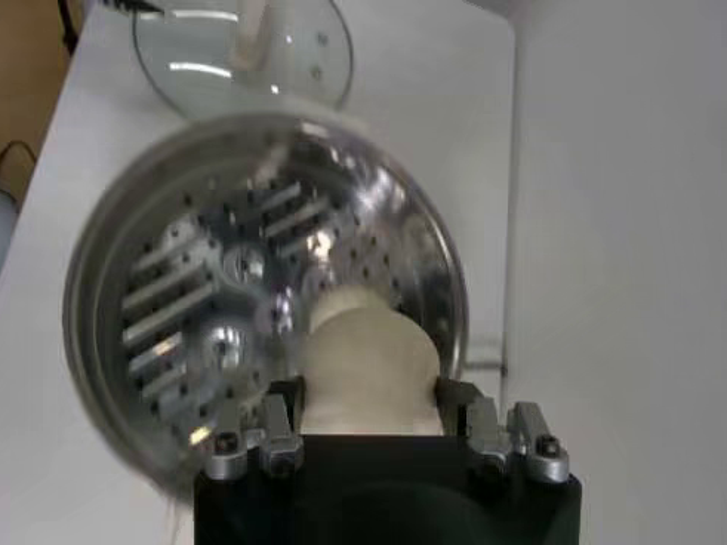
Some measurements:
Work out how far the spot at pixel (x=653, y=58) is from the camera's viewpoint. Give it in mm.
Roughly 525 millimeters.
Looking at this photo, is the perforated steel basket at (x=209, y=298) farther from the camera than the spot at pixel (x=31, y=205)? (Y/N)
N
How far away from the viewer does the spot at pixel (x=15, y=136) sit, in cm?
Somewhere near 118.6 centimeters.
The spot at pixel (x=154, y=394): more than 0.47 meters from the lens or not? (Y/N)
N
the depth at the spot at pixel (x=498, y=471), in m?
It's roughly 0.146 meters from the lens.
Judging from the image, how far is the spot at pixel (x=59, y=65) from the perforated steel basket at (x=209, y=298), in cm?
Somewhere around 124.8 centimeters.
